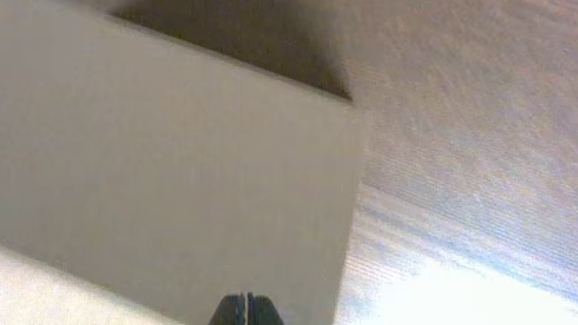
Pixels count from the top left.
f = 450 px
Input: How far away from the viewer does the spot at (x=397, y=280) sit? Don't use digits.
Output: Thirty-three centimetres.
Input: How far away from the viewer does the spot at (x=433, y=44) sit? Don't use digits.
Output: Thirty centimetres.
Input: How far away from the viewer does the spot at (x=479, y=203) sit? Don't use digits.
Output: Thirty-one centimetres.
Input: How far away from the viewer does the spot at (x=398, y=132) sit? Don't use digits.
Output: Thirty-one centimetres.
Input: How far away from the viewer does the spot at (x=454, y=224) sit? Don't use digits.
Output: Thirty-two centimetres.
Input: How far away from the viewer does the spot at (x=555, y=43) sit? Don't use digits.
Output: Twenty-nine centimetres.
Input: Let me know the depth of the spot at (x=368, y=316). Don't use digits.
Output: Thirty-three centimetres.
